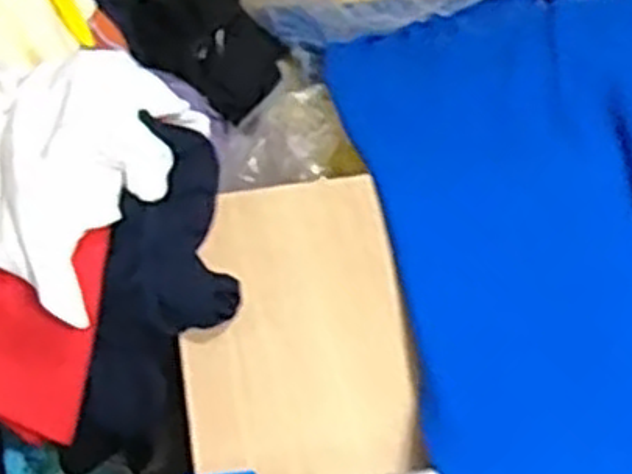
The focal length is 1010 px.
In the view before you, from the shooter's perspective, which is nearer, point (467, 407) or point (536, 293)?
point (467, 407)

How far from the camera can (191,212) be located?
1030 millimetres

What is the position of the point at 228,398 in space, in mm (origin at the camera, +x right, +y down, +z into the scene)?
(-81, 151, 931)

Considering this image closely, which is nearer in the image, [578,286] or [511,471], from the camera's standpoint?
[511,471]

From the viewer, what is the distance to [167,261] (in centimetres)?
98.9

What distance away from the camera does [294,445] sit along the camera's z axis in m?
0.892

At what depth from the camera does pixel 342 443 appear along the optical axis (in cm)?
88.6

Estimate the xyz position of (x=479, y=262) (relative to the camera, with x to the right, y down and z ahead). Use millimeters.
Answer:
(160, 26, 1006)

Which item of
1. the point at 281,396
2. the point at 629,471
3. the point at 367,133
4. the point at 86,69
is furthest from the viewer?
the point at 367,133

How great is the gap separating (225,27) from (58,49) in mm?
433

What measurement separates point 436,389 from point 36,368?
0.377 meters

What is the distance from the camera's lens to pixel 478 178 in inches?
43.89

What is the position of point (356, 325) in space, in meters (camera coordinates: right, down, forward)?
(0.039, 0.085, 0.971)

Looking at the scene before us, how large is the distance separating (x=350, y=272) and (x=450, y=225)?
0.116 metres

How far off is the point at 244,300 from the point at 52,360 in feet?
0.645

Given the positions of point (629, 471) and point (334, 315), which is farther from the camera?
point (334, 315)

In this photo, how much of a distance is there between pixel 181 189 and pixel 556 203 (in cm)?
39.0

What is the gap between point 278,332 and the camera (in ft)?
3.192

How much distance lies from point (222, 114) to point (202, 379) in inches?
29.71

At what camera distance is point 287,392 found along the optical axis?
930mm

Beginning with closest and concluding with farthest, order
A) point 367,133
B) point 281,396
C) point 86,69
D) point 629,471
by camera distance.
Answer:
point 629,471 < point 281,396 < point 86,69 < point 367,133

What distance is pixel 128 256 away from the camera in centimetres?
96.2

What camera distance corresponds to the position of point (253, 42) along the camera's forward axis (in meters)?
1.634
